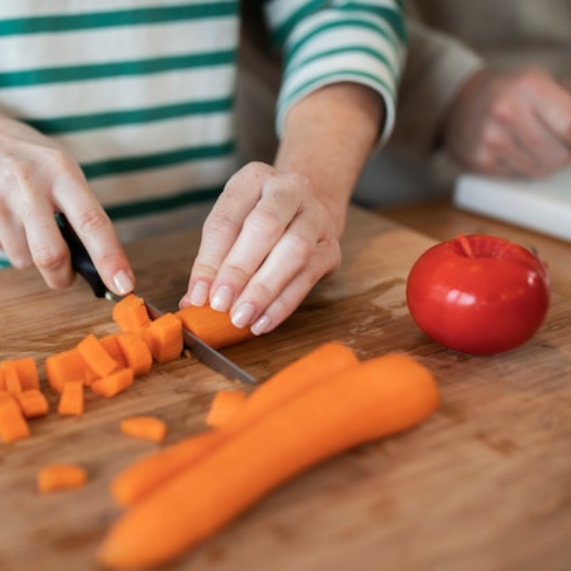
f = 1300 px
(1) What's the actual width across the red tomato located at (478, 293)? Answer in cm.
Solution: Around 7.3 cm across.
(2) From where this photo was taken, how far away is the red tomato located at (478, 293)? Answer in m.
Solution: The camera is 0.662 m from the red tomato located at (478, 293).
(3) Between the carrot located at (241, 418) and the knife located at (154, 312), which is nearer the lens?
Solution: The carrot is the nearer one.
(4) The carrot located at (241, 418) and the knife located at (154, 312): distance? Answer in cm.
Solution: About 12.4 cm, straight-line.
